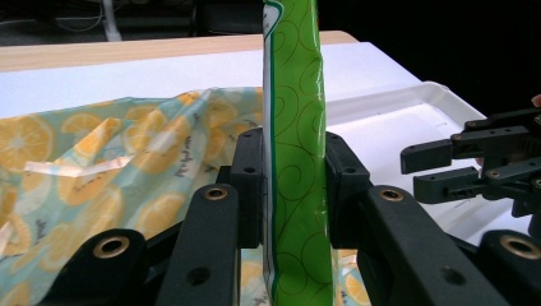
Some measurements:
What's the z-distance of the spot at (489, 144) from the camera?
About 21.8cm.
In terms of distance to the camera, which is greater: the spot at (32, 68) or the spot at (403, 199)?
Farther: the spot at (32, 68)
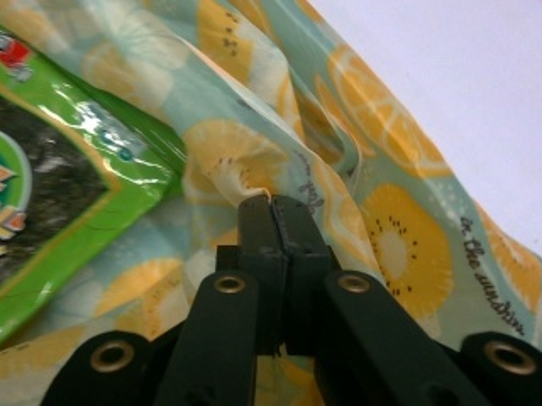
What's the z-distance of the spot at (500, 225) from the camera?
About 16.4cm.
In terms of distance to the camera, which is greater: the spot at (43, 141) or the spot at (193, 65)?
Farther: the spot at (43, 141)
